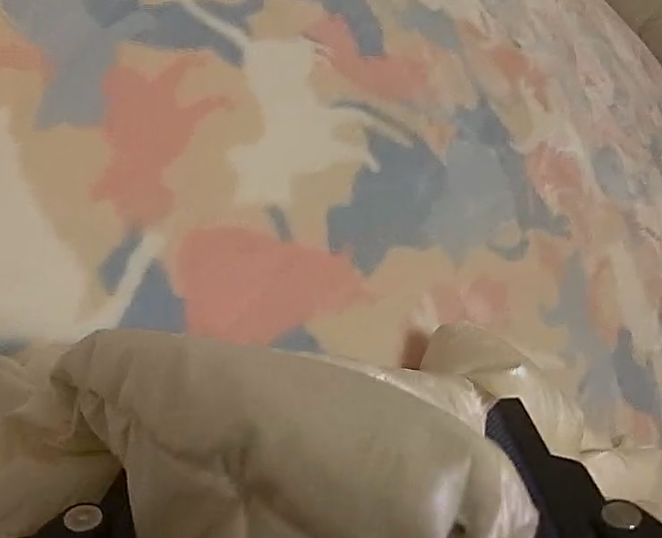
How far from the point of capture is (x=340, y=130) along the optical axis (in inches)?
14.75

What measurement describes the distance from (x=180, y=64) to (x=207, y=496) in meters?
0.295

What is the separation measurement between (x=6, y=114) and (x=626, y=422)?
1.830ft

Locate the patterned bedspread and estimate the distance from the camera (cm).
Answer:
(105,72), 28.5 cm

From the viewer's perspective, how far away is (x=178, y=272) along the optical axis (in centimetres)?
27.4

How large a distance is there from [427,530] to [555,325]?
1.331 ft

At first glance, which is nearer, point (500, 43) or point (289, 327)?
point (289, 327)

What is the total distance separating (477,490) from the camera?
0.083 m

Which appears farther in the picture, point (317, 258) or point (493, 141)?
point (493, 141)

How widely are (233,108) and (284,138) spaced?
0.039 metres

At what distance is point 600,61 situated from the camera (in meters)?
0.752

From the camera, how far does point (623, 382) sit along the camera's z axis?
47.9 cm

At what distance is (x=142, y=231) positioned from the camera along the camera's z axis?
269mm

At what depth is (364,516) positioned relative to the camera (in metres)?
0.077

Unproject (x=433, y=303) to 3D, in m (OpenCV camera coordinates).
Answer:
(0.069, 0.024, 0.366)

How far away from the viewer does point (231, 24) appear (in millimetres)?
350

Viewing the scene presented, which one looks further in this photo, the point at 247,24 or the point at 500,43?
the point at 500,43

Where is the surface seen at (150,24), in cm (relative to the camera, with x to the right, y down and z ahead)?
(-11.7, -15.5, 31.3)
